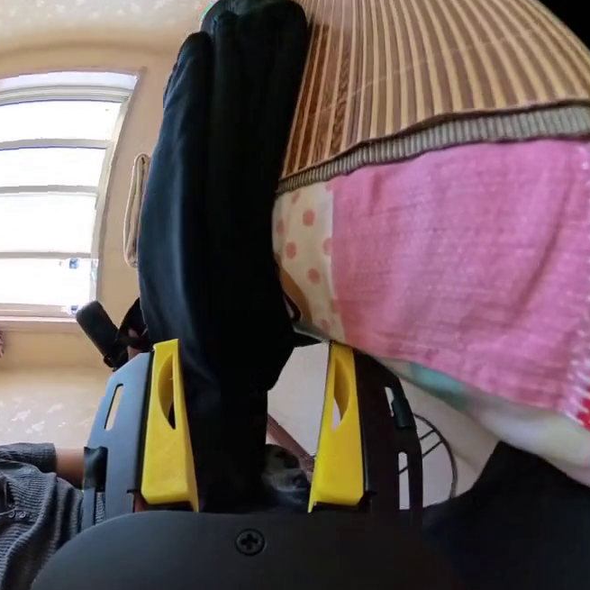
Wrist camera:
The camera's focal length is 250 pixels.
For this image, is the surface at (82,246) less than 3.4m away from the camera? (yes/no)
Yes.

What's the distance from my viewpoint to the surface at (59,168)? (Unit: metres) Roughly is fine.
1.4

how far between the surface at (82,246) and the surface at (59,168)
(Unit: metres) Roughly is fine.
0.7

The surface at (60,184) from the surface at (54,209), distance? (Unit: metres) Roughly is fine.
0.2

